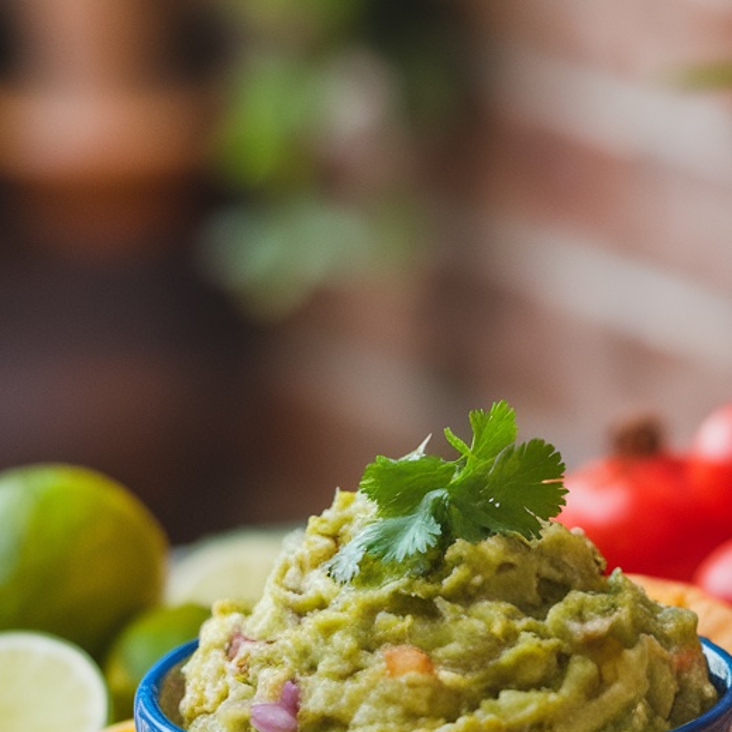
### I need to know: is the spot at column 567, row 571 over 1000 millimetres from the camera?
No.

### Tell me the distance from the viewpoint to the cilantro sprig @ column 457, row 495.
691 millimetres.

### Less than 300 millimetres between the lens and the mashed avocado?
No.

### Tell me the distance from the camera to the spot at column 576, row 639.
681 millimetres.

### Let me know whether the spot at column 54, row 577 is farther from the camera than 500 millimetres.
Yes.

